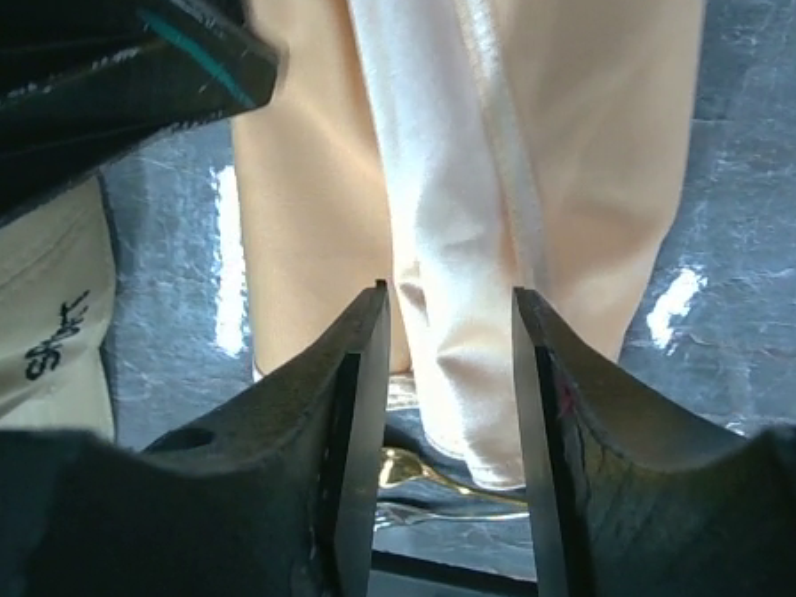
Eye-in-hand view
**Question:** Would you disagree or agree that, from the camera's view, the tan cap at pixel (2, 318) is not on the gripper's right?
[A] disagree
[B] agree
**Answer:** [B]

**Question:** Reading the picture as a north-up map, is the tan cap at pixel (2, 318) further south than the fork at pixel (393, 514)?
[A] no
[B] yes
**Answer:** [A]

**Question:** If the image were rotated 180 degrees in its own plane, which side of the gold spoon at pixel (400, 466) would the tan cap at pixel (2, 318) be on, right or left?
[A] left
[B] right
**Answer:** [B]

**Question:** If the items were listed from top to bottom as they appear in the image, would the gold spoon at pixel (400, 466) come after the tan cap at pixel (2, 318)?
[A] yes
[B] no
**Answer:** [A]

